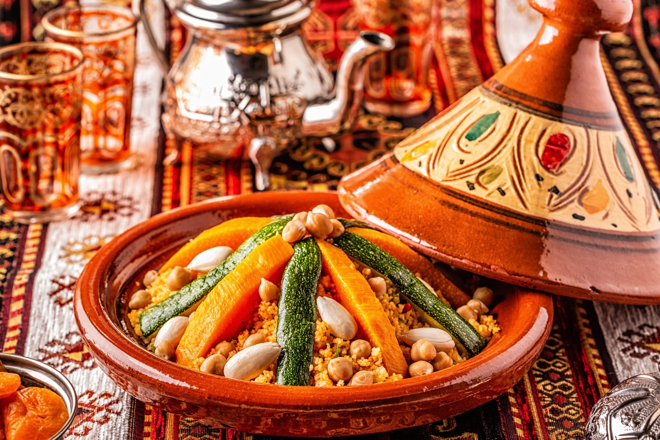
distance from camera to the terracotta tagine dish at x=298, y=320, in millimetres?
505 millimetres
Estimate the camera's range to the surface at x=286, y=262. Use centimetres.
52.4 centimetres
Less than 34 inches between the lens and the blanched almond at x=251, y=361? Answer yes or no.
yes
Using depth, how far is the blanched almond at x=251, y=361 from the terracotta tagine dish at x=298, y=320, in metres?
0.030 metres
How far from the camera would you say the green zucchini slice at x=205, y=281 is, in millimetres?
537 millimetres
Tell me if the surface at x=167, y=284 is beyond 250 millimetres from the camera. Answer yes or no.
yes
